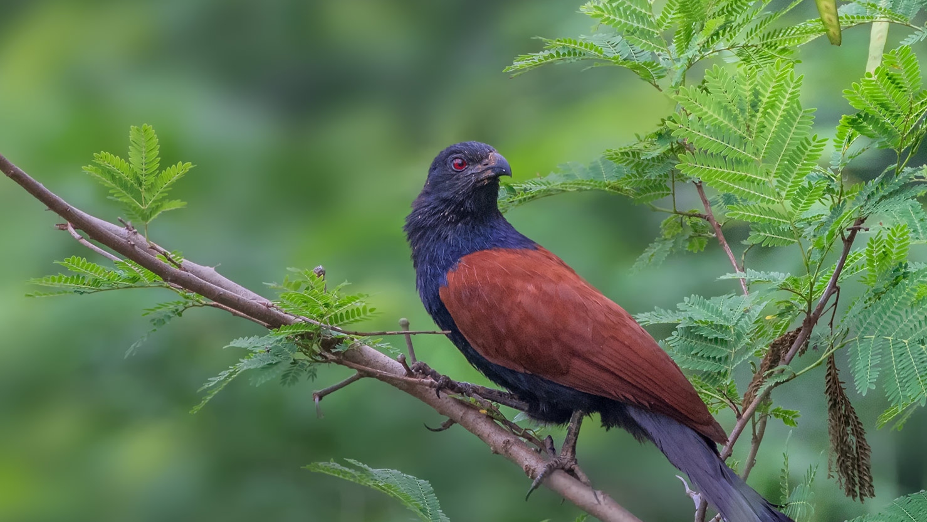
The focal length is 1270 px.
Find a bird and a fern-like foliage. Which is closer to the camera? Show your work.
Bird: pixel (588, 365), depth ≈ 96.1 cm
Fern-like foliage: pixel (299, 336), depth ≈ 81.1 cm
Compare the depths: 81.1 < 96.1
Closer: fern-like foliage
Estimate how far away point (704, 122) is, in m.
0.742
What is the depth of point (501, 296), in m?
1.016
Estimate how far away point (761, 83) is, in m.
0.728
